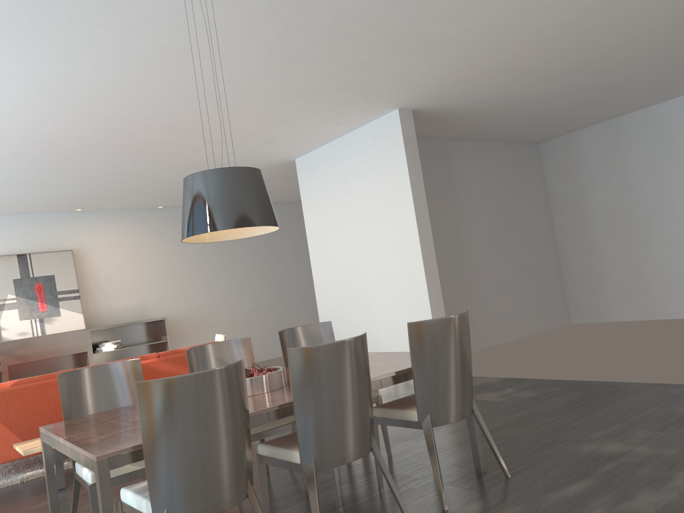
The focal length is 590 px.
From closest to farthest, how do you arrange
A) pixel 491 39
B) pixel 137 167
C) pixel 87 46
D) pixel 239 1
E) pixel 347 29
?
1. pixel 239 1
2. pixel 87 46
3. pixel 347 29
4. pixel 491 39
5. pixel 137 167

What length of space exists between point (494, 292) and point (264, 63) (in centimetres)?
549

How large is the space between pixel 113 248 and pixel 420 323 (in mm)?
8410

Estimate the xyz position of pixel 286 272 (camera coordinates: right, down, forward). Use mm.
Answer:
(-1163, 435, 12352)

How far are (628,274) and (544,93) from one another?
3667 mm

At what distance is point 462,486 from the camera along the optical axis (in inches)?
131

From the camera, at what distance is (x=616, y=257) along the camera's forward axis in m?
9.35

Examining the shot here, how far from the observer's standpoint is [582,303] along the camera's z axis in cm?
988

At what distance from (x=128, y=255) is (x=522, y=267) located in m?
6.73

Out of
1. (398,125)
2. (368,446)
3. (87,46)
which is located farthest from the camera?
(398,125)

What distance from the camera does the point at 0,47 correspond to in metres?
3.98

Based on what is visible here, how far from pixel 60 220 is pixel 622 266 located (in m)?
9.15

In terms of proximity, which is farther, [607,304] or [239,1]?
[607,304]

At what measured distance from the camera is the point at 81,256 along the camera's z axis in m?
10.0

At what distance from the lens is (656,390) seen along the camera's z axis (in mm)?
4778

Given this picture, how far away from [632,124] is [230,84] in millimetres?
6549

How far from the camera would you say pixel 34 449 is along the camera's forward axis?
4459 mm

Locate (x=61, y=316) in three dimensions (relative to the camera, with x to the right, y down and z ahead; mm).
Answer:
(-4441, 1040, 9389)

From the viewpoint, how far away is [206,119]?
6161 millimetres

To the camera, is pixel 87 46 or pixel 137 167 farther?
pixel 137 167

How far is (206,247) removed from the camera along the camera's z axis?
1137cm

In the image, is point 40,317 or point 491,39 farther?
point 40,317

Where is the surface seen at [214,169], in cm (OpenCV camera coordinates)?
(-69, -44, 321)
